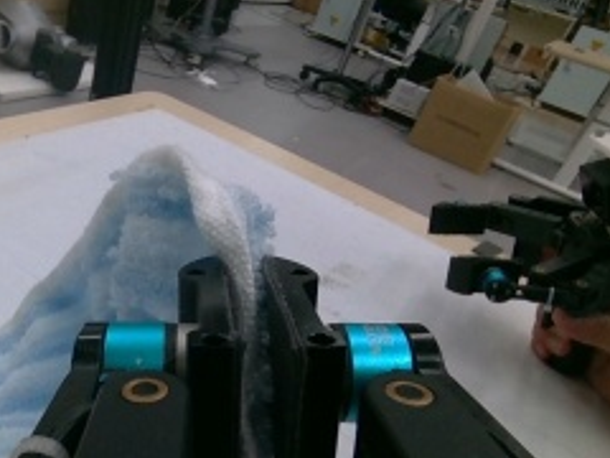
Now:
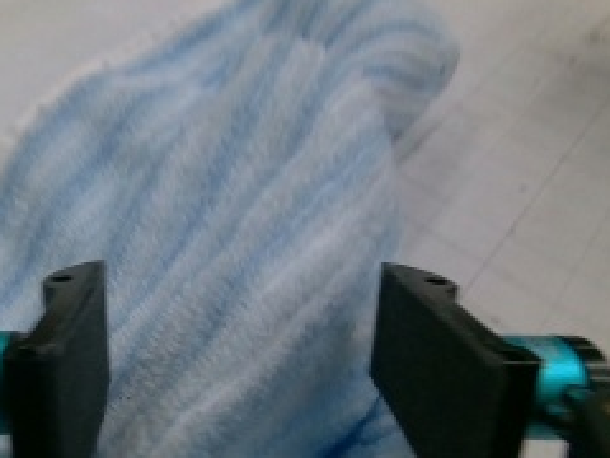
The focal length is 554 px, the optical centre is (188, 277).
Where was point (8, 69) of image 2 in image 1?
out of view
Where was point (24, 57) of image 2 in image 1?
out of view
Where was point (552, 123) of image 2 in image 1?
hidden
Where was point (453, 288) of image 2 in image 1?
on the gripper
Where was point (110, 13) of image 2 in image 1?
out of view
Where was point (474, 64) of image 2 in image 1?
hidden
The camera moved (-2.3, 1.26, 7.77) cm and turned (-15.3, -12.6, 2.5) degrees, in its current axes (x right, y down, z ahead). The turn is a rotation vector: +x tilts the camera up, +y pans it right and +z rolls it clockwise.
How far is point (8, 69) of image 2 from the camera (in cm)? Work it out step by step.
Match in image 1: out of view, so can't triangulate
Depth ≈ 25.1 cm
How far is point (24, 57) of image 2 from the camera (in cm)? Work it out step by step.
Match in image 1: out of view, so can't triangulate
Depth ≈ 25.8 cm
